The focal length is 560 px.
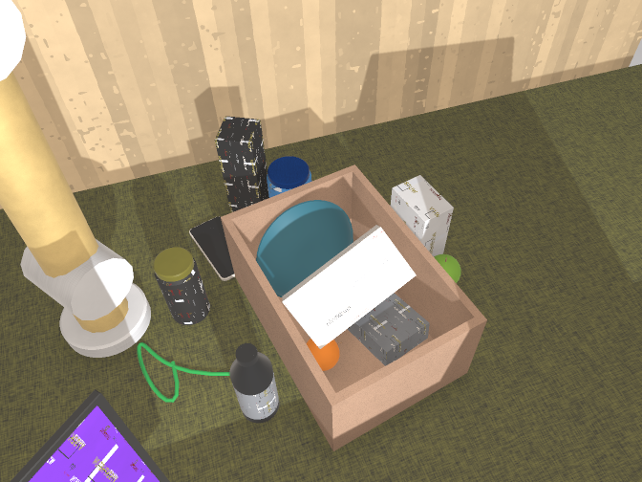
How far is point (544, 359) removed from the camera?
0.948 metres

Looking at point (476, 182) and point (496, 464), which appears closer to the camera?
point (496, 464)

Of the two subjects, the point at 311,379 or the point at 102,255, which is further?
the point at 102,255

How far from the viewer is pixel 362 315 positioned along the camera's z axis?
2.760 feet

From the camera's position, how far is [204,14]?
1122 millimetres

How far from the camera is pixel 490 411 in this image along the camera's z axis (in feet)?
2.928

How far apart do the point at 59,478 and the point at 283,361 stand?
0.473 meters

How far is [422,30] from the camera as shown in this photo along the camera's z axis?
1303 millimetres

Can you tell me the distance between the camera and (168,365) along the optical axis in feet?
3.156

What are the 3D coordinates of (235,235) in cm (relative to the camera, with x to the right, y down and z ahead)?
(-13.7, -0.8, 92.2)

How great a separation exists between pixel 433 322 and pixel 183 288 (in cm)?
41.8

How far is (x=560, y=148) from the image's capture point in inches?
50.74

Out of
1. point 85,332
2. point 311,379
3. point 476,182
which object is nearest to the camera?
point 311,379

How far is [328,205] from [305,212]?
5.2 cm

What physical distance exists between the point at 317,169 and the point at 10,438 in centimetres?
75.1

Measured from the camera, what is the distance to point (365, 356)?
37.83 inches

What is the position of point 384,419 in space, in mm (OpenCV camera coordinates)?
(101, 282, 882)
